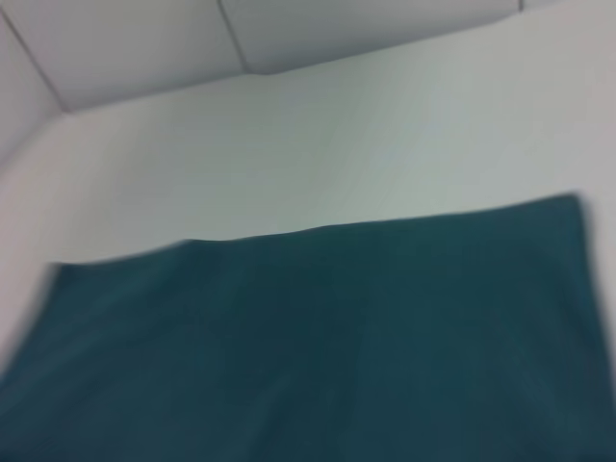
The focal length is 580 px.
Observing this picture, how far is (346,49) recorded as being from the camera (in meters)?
0.844

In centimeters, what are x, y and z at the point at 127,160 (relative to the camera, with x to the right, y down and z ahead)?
(-25.8, -10.2, 81.2)

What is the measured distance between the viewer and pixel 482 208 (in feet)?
1.599

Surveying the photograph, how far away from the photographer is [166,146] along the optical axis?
80.6cm

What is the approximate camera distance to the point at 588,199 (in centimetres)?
45.5

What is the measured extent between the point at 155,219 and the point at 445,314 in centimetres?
37.5

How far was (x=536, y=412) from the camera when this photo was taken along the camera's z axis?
0.336 metres

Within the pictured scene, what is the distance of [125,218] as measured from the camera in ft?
2.254

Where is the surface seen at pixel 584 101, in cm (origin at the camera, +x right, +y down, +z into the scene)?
(25.7, -12.6, 55.9)

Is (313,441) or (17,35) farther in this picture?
(17,35)

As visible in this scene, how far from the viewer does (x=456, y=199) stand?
50.8 centimetres

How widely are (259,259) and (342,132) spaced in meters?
0.211

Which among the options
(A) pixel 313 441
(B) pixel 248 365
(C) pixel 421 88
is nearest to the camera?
(A) pixel 313 441

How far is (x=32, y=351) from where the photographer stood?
1.813 feet

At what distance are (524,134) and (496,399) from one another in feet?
0.954

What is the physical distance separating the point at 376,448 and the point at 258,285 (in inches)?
7.76

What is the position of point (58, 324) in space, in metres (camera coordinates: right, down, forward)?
(-0.247, 0.088, 0.570)

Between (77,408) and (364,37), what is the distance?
607mm

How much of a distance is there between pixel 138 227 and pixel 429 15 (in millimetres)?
473

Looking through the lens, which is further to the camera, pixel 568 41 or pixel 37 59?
pixel 37 59

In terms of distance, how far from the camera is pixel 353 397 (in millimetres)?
387

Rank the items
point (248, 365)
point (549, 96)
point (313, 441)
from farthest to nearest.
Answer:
1. point (549, 96)
2. point (248, 365)
3. point (313, 441)

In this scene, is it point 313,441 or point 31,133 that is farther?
point 31,133
